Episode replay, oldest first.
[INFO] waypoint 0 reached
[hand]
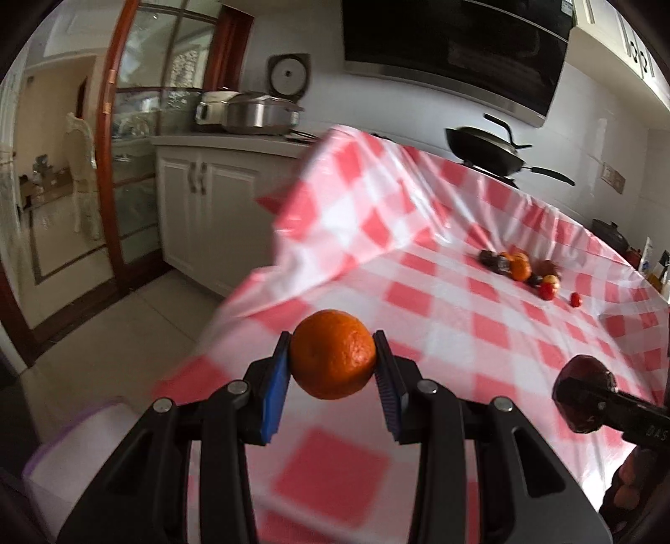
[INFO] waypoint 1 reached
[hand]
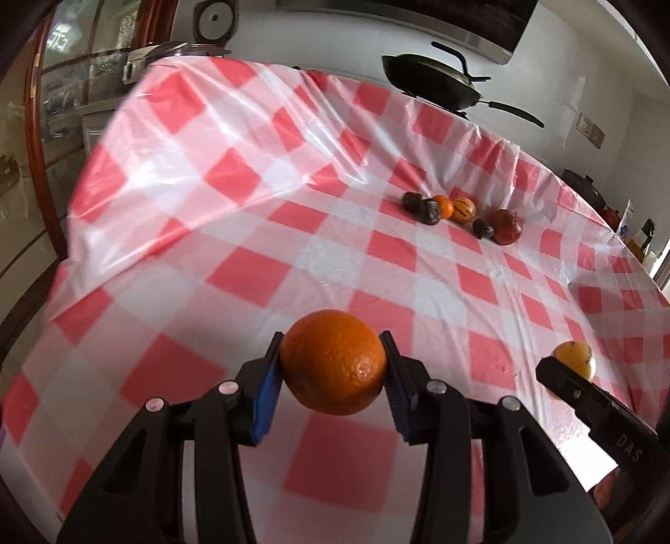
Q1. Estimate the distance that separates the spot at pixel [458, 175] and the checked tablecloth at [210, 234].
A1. 409 mm.

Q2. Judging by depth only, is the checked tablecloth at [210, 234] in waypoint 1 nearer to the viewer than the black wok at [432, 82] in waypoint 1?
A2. Yep.

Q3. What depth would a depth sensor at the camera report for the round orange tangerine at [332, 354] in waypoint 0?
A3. 94 mm.

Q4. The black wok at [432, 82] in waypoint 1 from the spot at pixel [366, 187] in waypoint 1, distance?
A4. 409 mm.

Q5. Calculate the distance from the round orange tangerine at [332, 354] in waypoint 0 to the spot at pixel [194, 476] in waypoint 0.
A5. 93 mm.

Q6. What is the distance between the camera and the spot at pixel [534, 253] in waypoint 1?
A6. 402 mm.

